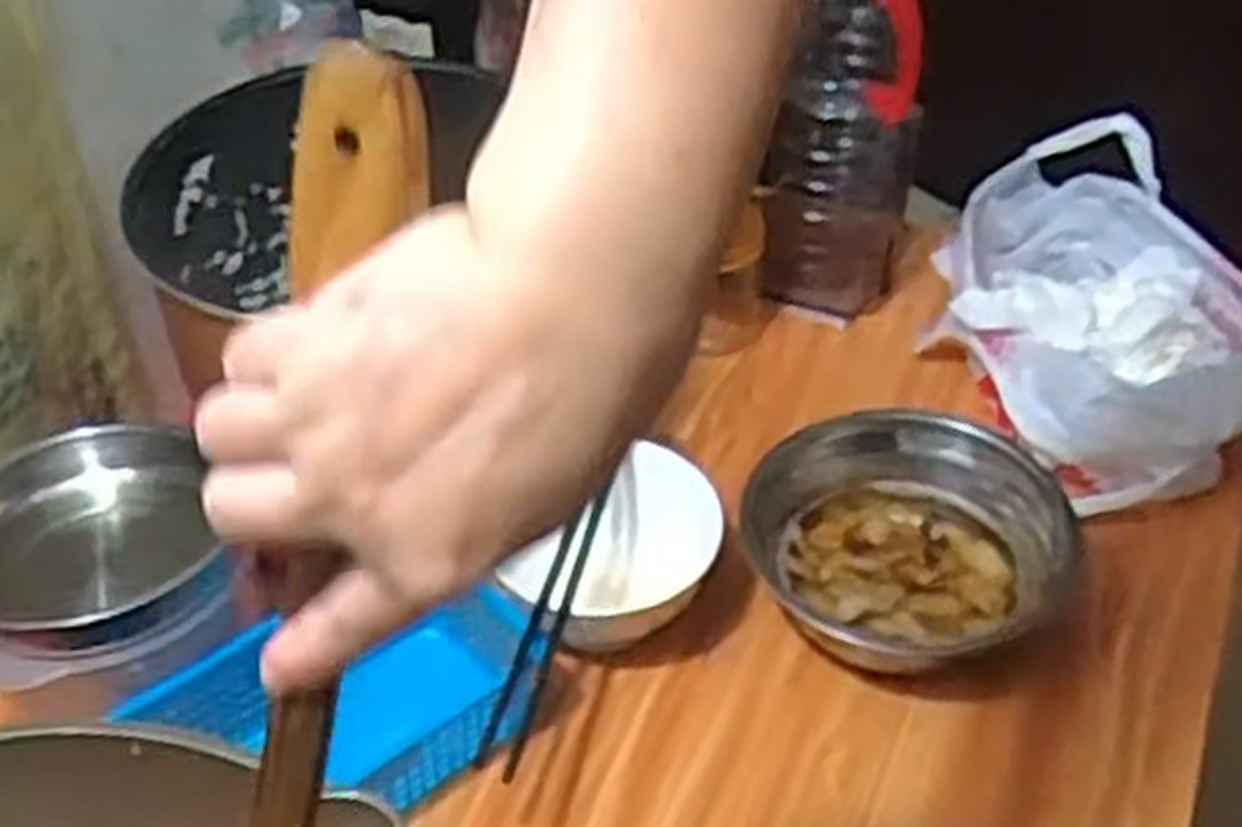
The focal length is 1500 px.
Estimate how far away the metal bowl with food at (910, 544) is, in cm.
79.8
